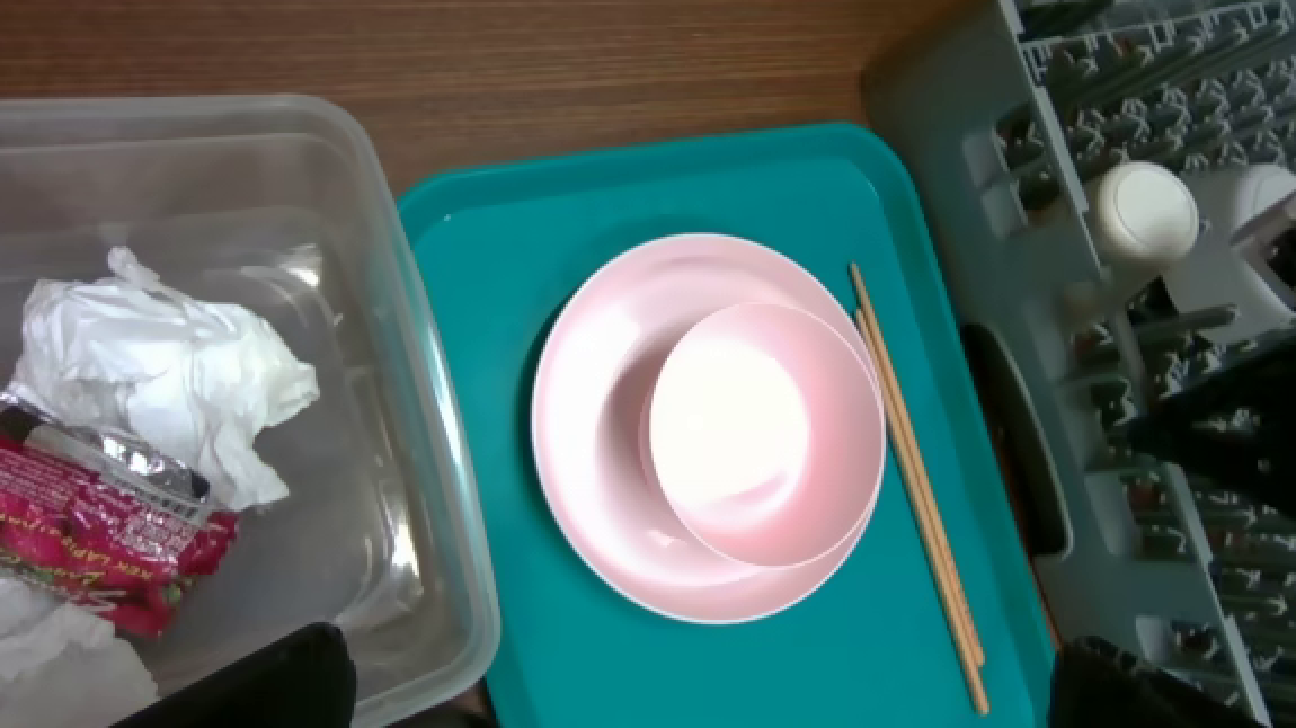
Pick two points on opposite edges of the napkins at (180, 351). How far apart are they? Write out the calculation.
Real size ≈ 5.0 cm
Endpoints: (137, 435), (206, 303)
Size in the image = √((206 - 137)² + (435 - 303)²) = 149 px
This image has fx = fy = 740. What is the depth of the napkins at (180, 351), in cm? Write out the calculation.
Distance = focal length · real size / size in the image = 740 · 5.0 / 149 = 24.8 cm
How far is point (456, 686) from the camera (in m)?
0.21
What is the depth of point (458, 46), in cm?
34.8
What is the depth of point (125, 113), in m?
0.20
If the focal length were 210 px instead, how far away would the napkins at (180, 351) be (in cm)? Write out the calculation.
Distance = focal length · real size / size in the image = 210 · 5.0 / 149 = 7.0 cm
